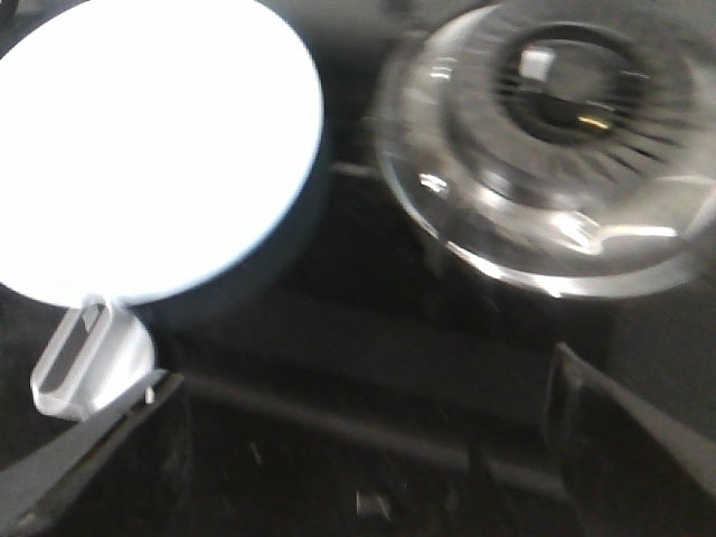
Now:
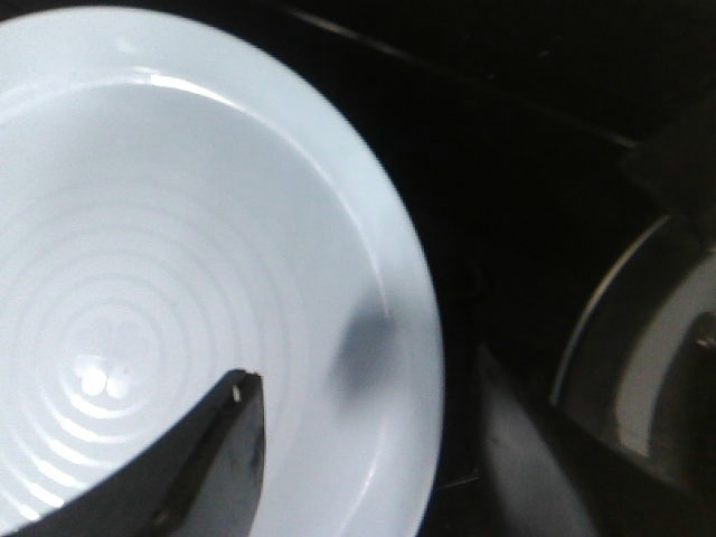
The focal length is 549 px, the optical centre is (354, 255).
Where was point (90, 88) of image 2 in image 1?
[143, 42]
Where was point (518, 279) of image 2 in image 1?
[366, 91]
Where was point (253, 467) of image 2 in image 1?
on the gripper
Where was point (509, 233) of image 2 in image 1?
[358, 74]
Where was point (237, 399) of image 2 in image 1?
on the gripper
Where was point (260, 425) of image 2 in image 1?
on the gripper
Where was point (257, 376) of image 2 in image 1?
on the gripper
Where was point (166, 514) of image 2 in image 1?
on the gripper
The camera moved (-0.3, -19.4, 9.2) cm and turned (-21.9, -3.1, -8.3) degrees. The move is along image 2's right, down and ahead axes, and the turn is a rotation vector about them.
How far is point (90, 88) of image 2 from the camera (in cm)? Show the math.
Match in image 1: (143, 42)
Lens distortion: small
With the camera's turn undone = (143, 42) rotated by (21.9, 3.1, 8.3) degrees = (181, -288)
Shift in y = -288 - 88 = -376 px
Pixels from centre = -288 - 255 = -543 px
Depth = (focal length * move down - pixels from centre * move ahead) / shift = (549 * (-19.4) - (-543) * 9.2) / (-376) = (-10650.6 - (-4995.6)) / (-376) = -5655 / (-376) = 15.0 cm
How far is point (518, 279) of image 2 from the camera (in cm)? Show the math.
Match in image 1: (366, 91)
Lens distortion: small
With the camera's turn undone = (366, 91) rotated by (21.9, 3.1, 8.3) degrees = (449, -176)
Shift in y = -176 - 279 = -455 px
Pixels from centre = -176 - 255 = -431 px
Depth = (focal length * move down - pixels from centre * move ahead) / shift = (549 * (-19.4) - (-431) * 9.2) / (-455) = (-10650.6 - (-3965.2)) / (-455) = -6685.4 / (-455) = 14.7 cm
